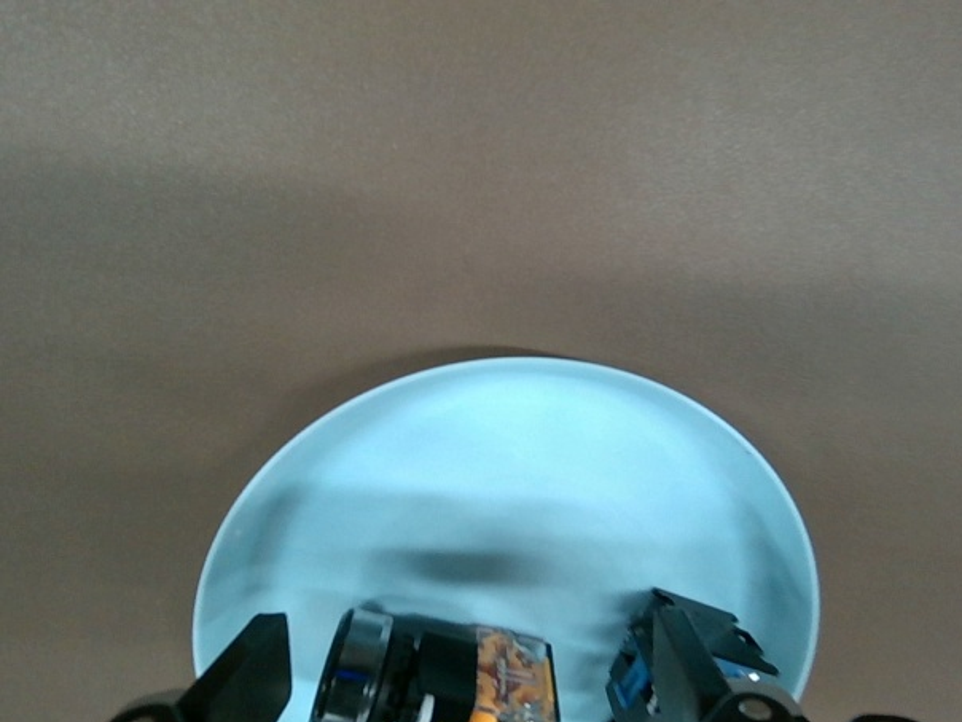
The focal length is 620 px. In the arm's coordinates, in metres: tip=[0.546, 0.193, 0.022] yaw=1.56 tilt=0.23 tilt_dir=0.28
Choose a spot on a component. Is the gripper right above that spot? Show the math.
Component: at (465, 692)
Going straight down, the gripper lands at: (475, 559)
Error right in the image ≈ -0.004 m
Error up in the image ≈ -0.020 m
Image right, in the arm's axes = (cos(yaw), sin(yaw)) = (cos(1.56), sin(1.56)) = (0.011, 1.000)
Image up, in the arm's axes = (-sin(yaw), cos(yaw)) = (-1.000, 0.011)
Move = error right × image right + error up × image up = -0.004 × (0.011, 1.000) + (-0.020) × (-1.000, 0.011) = (0.020, -0.004) m
Target = tip + move = (0.546, 0.193) + (0.020, -0.004) = (0.566, 0.189) m
Distance to move = √(0.020² + (-0.004)²) = 0.02040 m
Lined up (within 0.02 m)? 0.02040 ≥ 0.02, so no
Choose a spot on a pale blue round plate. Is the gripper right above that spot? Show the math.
Pale blue round plate: at (521, 494)
Going straight down, the gripper lands at: (475, 559)
Error right in the image ≈ 0.015 m
Error up in the image ≈ 0.022 m
Image right, in the arm's axes = (cos(yaw), sin(yaw)) = (cos(1.56), sin(1.56)) = (0.011, 1.000)
Image up, in the arm's axes = (-sin(yaw), cos(yaw)) = (-1.000, 0.011)
Move = error right × image right + error up × image up = 0.015 × (0.011, 1.000) + 0.022 × (-1.000, 0.011) = (-0.022, 0.015) m
Target = tip + move = (0.546, 0.193) + (-0.022, 0.015) = (0.524, 0.208) m
Distance to move = √((-0.022)² + 0.015²) = 0.027 m
Lined up (within 0.02 m)? 0.027 ≥ 0.02, so no
